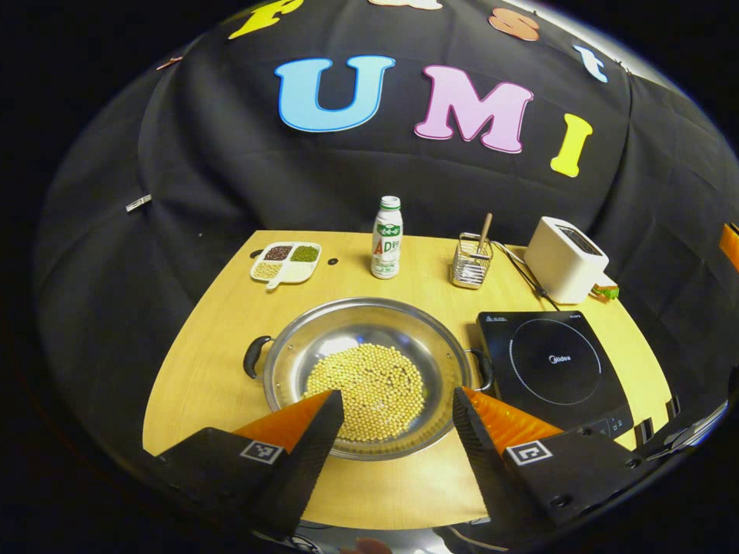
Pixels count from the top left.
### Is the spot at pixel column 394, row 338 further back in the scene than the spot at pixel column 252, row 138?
No

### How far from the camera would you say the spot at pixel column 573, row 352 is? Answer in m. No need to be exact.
Approximately 0.30 m

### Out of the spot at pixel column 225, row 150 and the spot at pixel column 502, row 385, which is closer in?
The spot at pixel column 502, row 385

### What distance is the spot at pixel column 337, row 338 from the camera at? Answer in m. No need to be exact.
Approximately 0.37 m

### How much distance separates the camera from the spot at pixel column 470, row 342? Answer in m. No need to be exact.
Approximately 0.41 m

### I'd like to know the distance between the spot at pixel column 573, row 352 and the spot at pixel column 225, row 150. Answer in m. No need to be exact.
Approximately 1.00 m

